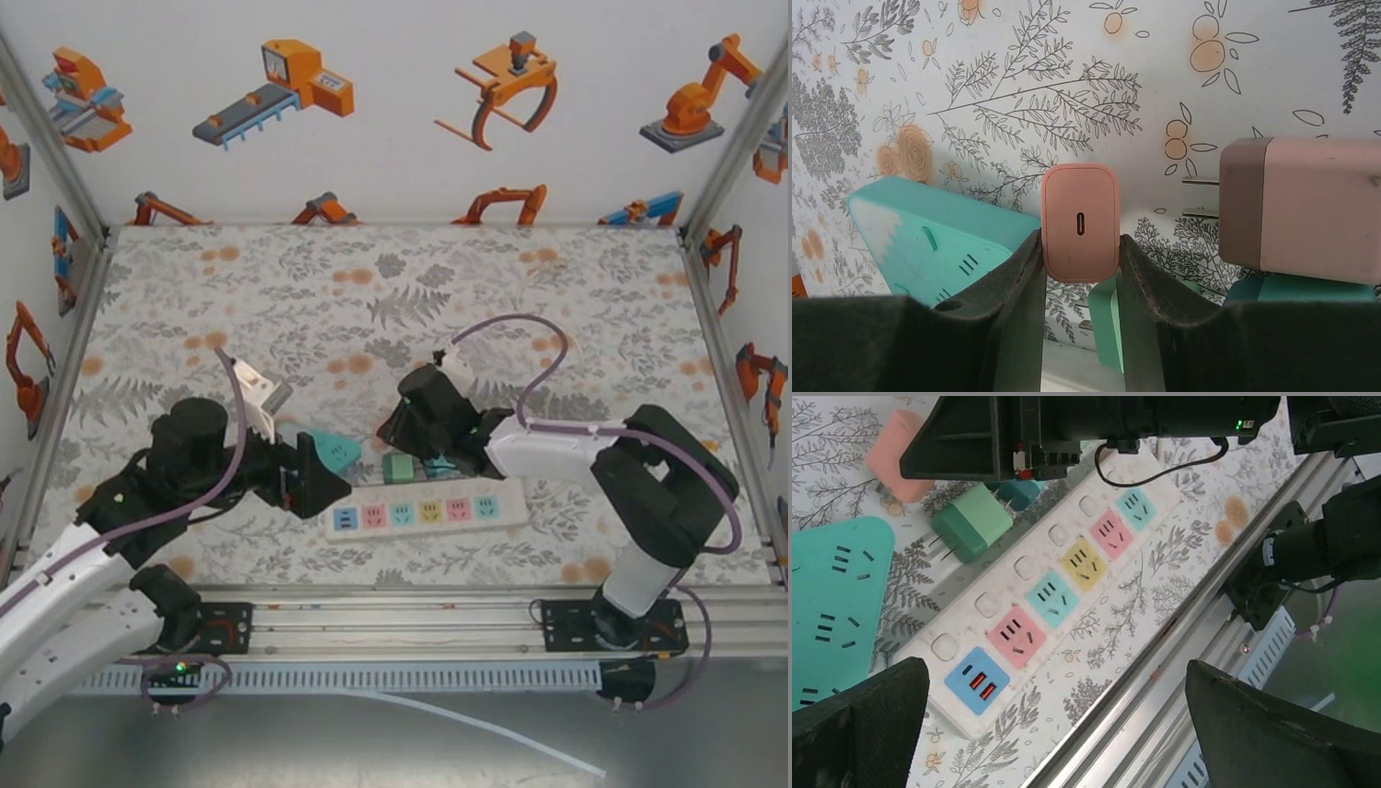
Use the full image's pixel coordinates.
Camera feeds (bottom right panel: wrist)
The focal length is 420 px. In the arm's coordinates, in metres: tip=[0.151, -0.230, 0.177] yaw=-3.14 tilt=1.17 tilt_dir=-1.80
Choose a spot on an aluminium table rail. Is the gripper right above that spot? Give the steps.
Aluminium table rail: at (1141, 709)
Going straight down, the gripper lands at: (955, 688)
Gap right in the picture ≈ 0.181 m
Gap up in the picture ≈ -0.011 m
Picture right, in the arm's axes = (cos(yaw), sin(yaw)) = (cos(-3.14), sin(-3.14)) = (-1.000, -0.002)
Picture up, in the arm's axes = (-sin(yaw), cos(yaw)) = (0.002, -1.000)
Move = gap right · picture right + gap up · picture up = 0.181 · (-1.000, -0.002) + (-0.011) · (0.002, -1.000) = (-0.181, 0.011) m
Target = tip + move = (0.151, -0.230) + (-0.181, 0.011) = (-0.030, -0.219) m
Distance to move = √((-0.181)² + 0.011²) = 0.181 m
Lined up (within 0.02 m)? 0.181 ≥ 0.02, so no
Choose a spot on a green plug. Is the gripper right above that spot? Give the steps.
Green plug: at (970, 524)
Going straight down, the gripper lands at: (955, 688)
Gap right in the picture ≈ 0.005 m
Gap up in the picture ≈ 0.115 m
Picture right, in the arm's axes = (cos(yaw), sin(yaw)) = (cos(-3.14), sin(-3.14)) = (-1.000, -0.002)
Picture up, in the arm's axes = (-sin(yaw), cos(yaw)) = (0.002, -1.000)
Move = gap right · picture right + gap up · picture up = 0.005 · (-1.000, -0.002) + 0.115 · (0.002, -1.000) = (-0.005, -0.115) m
Target = tip + move = (0.151, -0.230) + (-0.005, -0.115) = (0.146, -0.345) m
Distance to move = √((-0.005)² + (-0.115)²) = 0.115 m
Lined up (within 0.02 m)? 0.115 ≥ 0.02, so no
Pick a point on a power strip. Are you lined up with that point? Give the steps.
Power strip: at (1046, 598)
Going straight down, the gripper lands at: (955, 688)
Gap right in the picture ≈ 0.064 m
Gap up in the picture ≈ 0.069 m
Picture right, in the arm's axes = (cos(yaw), sin(yaw)) = (cos(-3.14), sin(-3.14)) = (-1.000, -0.002)
Picture up, in the arm's axes = (-sin(yaw), cos(yaw)) = (0.002, -1.000)
Move = gap right · picture right + gap up · picture up = 0.064 · (-1.000, -0.002) + 0.069 · (0.002, -1.000) = (-0.064, -0.069) m
Target = tip + move = (0.151, -0.230) + (-0.064, -0.069) = (0.087, -0.299) m
Distance to move = √((-0.064)² + (-0.069)²) = 0.094 m
Lined up (within 0.02 m)? 0.094 ≥ 0.02, so no
